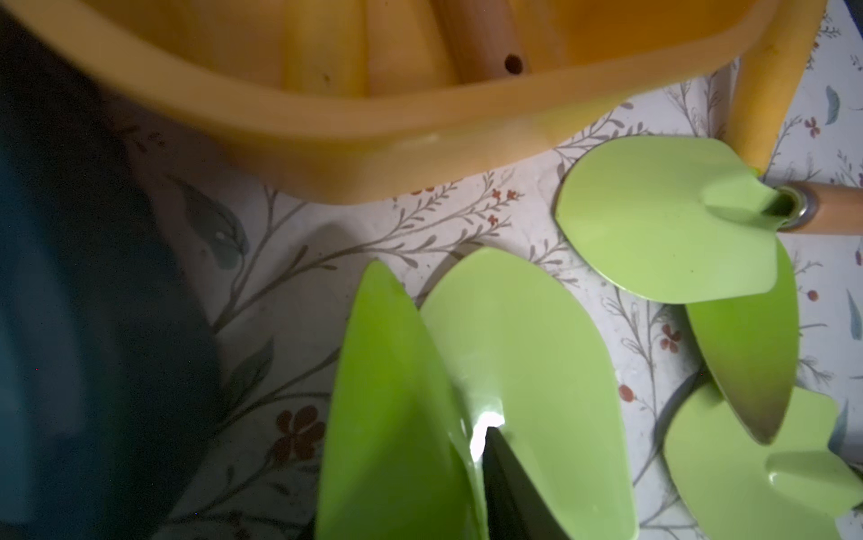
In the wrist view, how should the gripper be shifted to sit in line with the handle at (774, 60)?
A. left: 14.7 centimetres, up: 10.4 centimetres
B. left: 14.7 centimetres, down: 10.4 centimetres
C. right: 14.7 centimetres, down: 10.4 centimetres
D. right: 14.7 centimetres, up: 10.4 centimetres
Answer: D. right: 14.7 centimetres, up: 10.4 centimetres
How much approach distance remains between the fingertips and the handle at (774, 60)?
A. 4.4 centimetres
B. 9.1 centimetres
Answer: B. 9.1 centimetres
